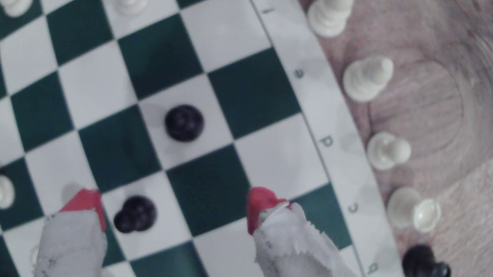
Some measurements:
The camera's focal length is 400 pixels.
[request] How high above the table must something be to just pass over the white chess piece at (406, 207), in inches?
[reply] 1.3 inches
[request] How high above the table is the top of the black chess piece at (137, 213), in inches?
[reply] 1.2 inches
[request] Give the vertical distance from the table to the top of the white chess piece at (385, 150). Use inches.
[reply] 1.1 inches
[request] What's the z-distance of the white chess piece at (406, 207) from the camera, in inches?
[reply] 6.7 inches
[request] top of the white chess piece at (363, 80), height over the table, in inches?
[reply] 1.7 inches
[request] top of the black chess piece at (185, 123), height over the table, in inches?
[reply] 1.1 inches
